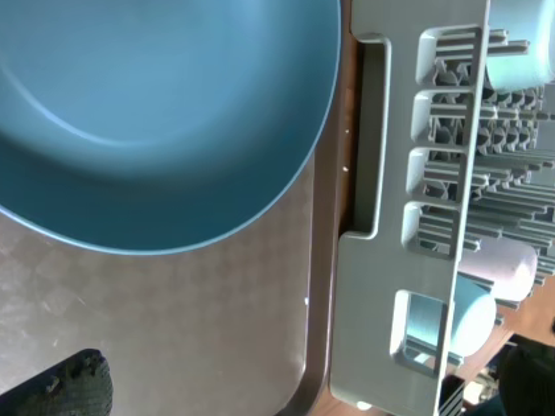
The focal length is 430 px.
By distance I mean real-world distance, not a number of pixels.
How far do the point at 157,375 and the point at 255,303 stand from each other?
7.9cm

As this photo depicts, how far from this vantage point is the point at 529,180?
65.8 centimetres

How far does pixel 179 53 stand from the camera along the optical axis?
228 mm

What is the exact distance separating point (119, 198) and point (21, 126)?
0.048 m

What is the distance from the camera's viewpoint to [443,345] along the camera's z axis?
309 millimetres

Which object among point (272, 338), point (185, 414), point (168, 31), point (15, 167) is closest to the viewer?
point (15, 167)

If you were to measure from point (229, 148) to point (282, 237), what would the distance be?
8.9 centimetres

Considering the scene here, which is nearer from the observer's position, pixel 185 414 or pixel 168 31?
pixel 168 31

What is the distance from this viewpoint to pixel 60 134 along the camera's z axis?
194 millimetres

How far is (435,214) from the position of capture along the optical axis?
309 millimetres

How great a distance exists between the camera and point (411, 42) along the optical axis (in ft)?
0.968

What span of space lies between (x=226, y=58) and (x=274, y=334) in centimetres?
19.6

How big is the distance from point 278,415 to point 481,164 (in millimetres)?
342

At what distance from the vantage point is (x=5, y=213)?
0.464 ft

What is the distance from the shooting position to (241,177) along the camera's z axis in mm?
237

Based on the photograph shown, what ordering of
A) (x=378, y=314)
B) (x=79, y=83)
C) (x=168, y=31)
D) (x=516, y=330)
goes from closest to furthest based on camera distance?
(x=79, y=83) → (x=168, y=31) → (x=378, y=314) → (x=516, y=330)

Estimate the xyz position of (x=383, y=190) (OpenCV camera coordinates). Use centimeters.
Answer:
(8.2, -1.3, 32.4)

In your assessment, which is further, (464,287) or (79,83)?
(464,287)

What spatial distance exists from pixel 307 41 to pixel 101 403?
0.691 feet

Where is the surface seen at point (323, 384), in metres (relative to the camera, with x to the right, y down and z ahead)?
(0.039, 0.148, 0.353)

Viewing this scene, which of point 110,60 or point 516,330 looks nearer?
point 110,60

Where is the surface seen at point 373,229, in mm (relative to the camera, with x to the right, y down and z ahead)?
(75, 17, 333)

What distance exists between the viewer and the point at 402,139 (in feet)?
1.014
